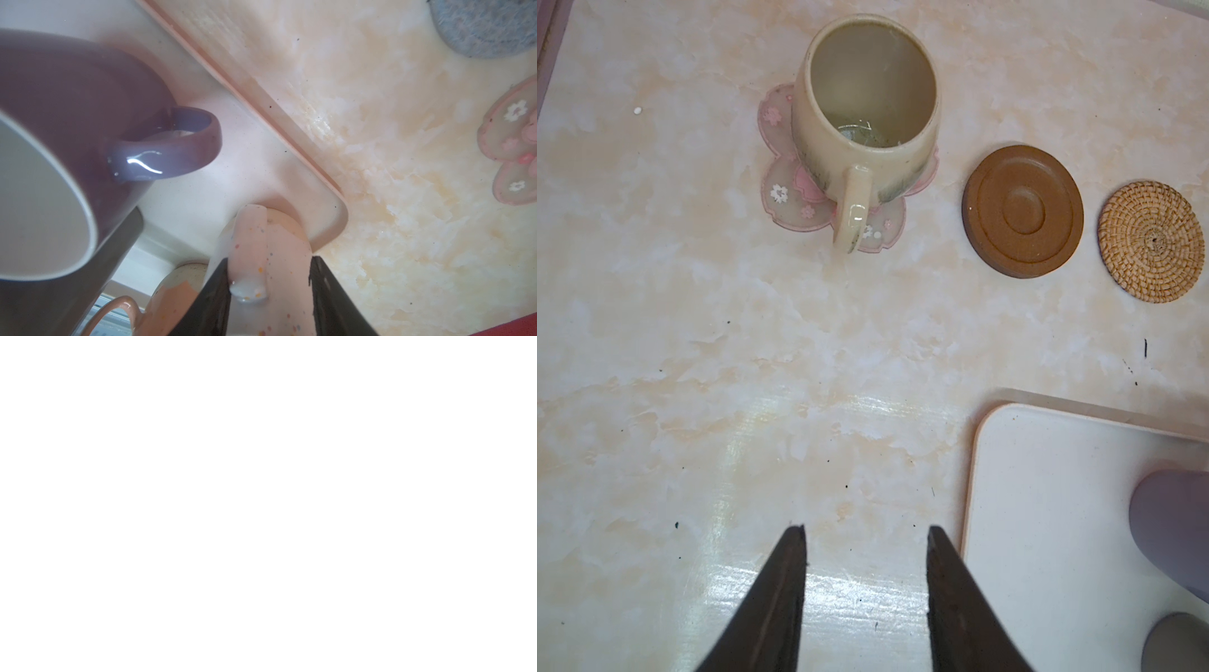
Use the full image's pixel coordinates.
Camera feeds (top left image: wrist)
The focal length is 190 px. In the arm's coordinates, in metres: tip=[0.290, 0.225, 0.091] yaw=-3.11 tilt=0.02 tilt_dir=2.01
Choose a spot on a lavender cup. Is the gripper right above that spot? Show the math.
Lavender cup: pixel (58, 101)
Going straight down, the gripper lands at: (269, 268)
Offset right in the picture ~ -0.067 m
Offset up in the picture ~ 0.076 m
Picture right, in the arm's axes = (cos(yaw), sin(yaw)) = (cos(-3.11), sin(-3.11)) = (-1.000, -0.032)
Picture up, in the arm's axes = (-sin(yaw), cos(yaw)) = (0.032, -1.000)
Move = offset right * picture right + offset up * picture up = -0.067 * (-1.000, -0.032) + 0.076 * (0.032, -1.000) = (0.069, -0.074) m
New position = tip + move = (0.290, 0.225) + (0.069, -0.074) = (0.359, 0.151) m
Length of the move = sqrt(0.069**2 + (-0.074)**2) = 0.101 m
Lined up (within 0.02 m)? 0.101 >= 0.02, so no
